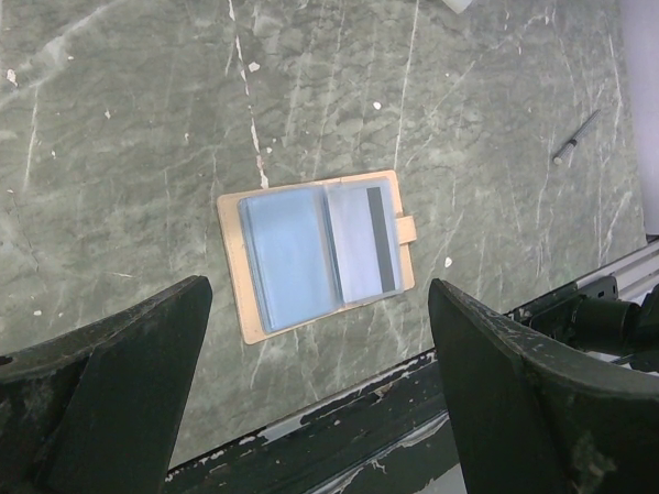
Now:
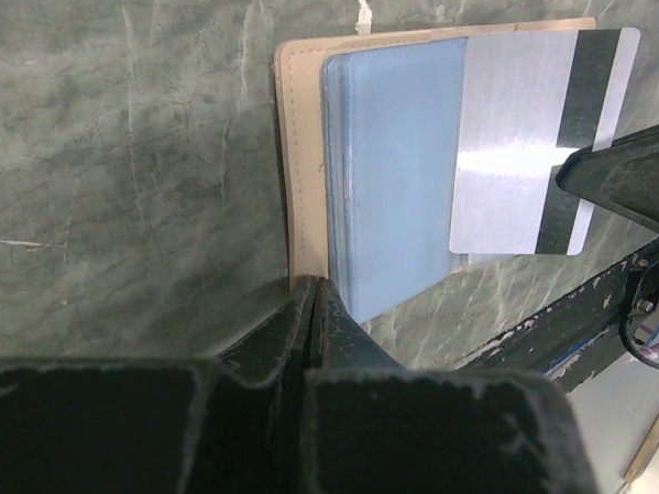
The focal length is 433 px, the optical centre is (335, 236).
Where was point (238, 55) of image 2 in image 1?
[209, 200]
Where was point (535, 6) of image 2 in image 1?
[359, 165]
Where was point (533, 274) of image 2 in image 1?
[419, 316]
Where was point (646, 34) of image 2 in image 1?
[449, 169]
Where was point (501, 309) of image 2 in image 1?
[399, 340]
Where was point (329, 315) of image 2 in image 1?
on the gripper
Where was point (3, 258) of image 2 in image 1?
[118, 281]
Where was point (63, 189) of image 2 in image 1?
[141, 254]
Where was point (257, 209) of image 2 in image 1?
[222, 265]
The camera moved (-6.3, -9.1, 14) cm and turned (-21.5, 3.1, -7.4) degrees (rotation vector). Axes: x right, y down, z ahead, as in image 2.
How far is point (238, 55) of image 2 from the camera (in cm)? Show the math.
In image 1: (209, 200)
Lens distortion: small
Without the rotation = (209, 200) rotated by (21.5, -3.1, 7.4) degrees = (184, -1)
Parallax in y = -1 - 55 = -56 px
Pixels from centre = -1 - 236 = -237 px
Depth = (focal length * move down - pixels from centre * move ahead) / parallax = (433 * (-9.1) - (-237) * 14) / (-56) = (-3940.3 - (-3318)) / (-56) = -622.3 / (-56) = 11.1 cm
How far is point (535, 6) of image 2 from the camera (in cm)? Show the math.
In image 1: (359, 165)
Lens distortion: small
Without the rotation = (359, 165) rotated by (21.5, -3.1, 7.4) degrees = (359, -18)
Parallax in x = 359 - 535 = -176 px
Pixels from centre = 359 - 335 = 24 px
Depth = (focal length * move right - pixels from centre * move ahead) / parallax = (433 * (-6.3) - 24 * 14) / (-176) = (-2727.9 - 336) / (-176) = -3063.9 / (-176) = 17.4 cm
